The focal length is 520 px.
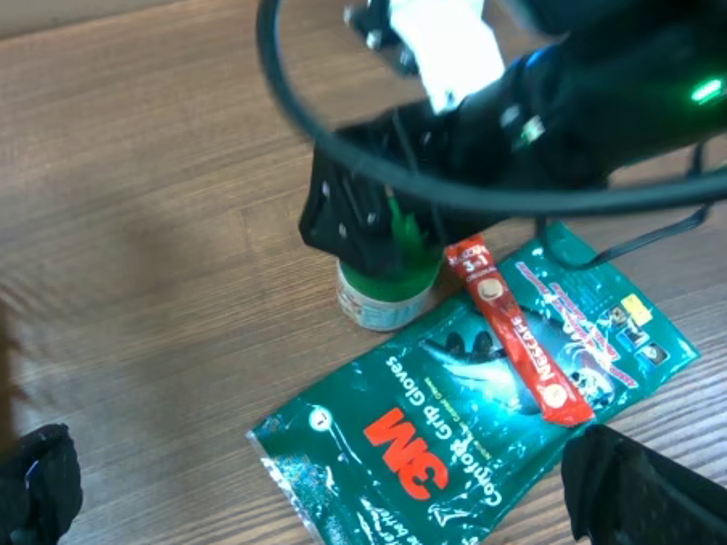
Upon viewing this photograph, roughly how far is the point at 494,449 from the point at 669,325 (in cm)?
16.3

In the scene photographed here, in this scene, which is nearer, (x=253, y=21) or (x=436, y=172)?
(x=436, y=172)

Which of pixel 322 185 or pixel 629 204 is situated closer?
pixel 629 204

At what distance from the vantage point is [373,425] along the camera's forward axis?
13.51 inches

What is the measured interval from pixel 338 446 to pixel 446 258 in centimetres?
16.7

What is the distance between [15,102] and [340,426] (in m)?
0.43

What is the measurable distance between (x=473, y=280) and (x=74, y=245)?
0.32 meters

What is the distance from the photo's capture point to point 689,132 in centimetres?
17.3

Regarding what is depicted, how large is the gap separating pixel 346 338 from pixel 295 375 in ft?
0.15

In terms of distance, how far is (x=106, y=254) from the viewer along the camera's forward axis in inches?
15.92

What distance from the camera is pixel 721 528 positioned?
6.5 cm

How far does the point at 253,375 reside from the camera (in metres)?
0.37

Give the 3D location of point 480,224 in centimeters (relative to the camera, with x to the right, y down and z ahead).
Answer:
(5.2, -2.2, 23.9)

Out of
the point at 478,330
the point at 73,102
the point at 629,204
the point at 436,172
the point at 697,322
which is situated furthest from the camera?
the point at 73,102

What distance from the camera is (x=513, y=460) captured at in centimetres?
34.1

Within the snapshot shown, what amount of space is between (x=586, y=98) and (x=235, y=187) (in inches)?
12.45

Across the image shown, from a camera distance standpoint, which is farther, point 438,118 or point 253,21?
point 253,21

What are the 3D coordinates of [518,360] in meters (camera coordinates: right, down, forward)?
(0.106, 0.061, 0.366)

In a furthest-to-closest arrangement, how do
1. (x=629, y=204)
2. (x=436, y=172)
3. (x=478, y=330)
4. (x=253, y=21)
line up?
1. (x=253, y=21)
2. (x=478, y=330)
3. (x=436, y=172)
4. (x=629, y=204)

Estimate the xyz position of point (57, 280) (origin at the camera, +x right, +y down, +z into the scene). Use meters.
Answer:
(-0.240, 0.006, 0.392)

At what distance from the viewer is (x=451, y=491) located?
327mm

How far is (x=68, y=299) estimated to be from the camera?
0.39 metres

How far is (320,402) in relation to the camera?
34.9 centimetres
